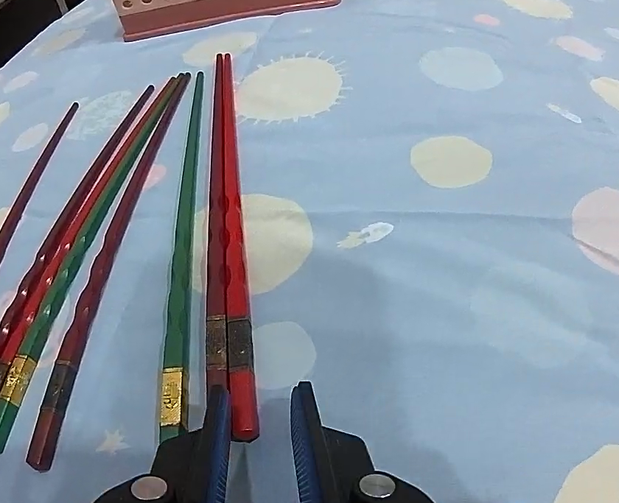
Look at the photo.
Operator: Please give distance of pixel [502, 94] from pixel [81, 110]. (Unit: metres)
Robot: 0.257m
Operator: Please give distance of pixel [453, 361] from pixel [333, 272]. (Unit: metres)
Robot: 0.052m
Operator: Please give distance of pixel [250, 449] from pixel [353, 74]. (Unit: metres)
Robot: 0.199m
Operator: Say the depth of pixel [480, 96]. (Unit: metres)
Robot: 0.214m
